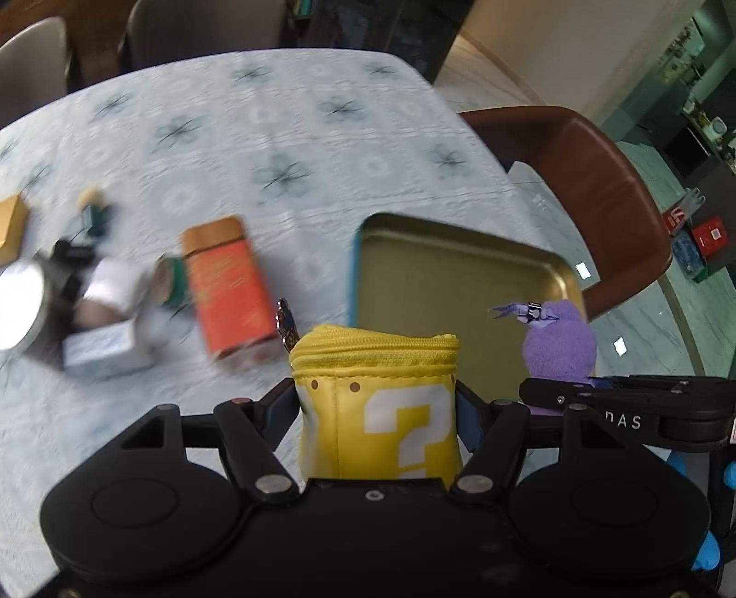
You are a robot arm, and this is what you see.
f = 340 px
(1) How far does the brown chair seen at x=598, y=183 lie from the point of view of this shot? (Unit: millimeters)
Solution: The brown chair seen at x=598, y=183 sits about 724 mm away.
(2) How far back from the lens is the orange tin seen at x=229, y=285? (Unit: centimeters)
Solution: Approximately 25.5 cm.
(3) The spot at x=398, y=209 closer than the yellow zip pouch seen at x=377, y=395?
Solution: No.
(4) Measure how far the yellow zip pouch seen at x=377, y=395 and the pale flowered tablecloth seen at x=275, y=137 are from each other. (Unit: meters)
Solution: Around 0.420 m.
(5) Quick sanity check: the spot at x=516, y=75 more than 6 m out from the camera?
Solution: No.
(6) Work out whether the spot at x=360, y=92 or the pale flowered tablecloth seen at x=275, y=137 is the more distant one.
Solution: I'd go with the spot at x=360, y=92.
